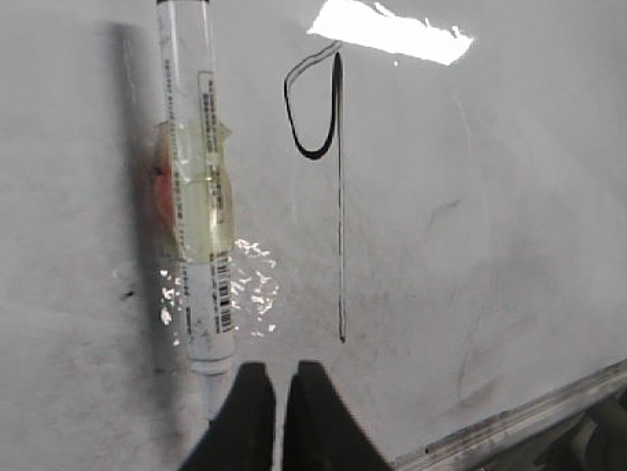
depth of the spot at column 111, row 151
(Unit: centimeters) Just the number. 19.8
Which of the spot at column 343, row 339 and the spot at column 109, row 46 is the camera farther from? spot at column 343, row 339
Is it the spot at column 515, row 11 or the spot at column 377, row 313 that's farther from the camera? spot at column 515, row 11
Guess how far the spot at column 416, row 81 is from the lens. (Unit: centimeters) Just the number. 32.9
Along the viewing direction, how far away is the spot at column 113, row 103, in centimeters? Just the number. 19.9
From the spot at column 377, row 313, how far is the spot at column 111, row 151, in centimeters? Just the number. 14.4
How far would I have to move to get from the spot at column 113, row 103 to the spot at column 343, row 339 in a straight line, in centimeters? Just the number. 13.4
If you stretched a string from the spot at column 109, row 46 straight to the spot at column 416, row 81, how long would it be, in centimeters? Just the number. 17.2
